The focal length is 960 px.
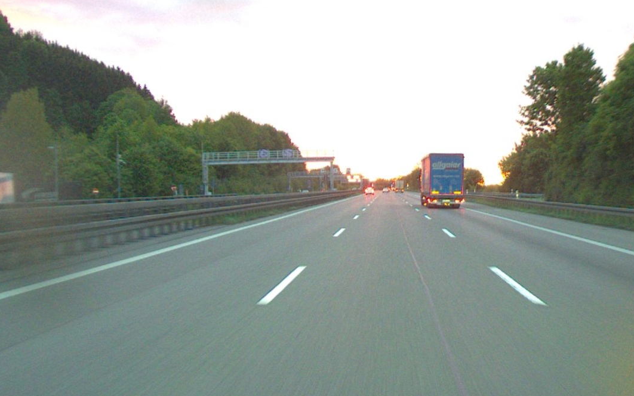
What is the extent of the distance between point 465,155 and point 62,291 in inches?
2259

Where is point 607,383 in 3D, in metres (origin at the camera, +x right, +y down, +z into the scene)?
(2.35, 1.44, 7.66)

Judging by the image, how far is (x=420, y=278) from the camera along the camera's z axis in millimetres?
17215

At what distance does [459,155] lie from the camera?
233ft

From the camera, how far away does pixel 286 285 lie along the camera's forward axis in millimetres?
16194

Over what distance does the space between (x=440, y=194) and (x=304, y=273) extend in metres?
53.8

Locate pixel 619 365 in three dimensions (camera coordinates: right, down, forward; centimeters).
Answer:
(270, 143, 841)

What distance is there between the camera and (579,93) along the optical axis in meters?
69.2

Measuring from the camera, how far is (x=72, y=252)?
23091mm

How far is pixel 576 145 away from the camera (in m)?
68.1

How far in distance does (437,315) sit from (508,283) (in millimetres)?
4340

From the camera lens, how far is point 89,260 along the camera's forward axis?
22705mm

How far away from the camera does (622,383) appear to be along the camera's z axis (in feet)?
25.2

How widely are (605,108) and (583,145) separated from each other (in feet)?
34.3

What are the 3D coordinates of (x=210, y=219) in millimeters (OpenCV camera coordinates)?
(-4679, 922, 43495)

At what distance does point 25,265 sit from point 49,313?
797cm

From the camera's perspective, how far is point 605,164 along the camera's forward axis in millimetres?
58766
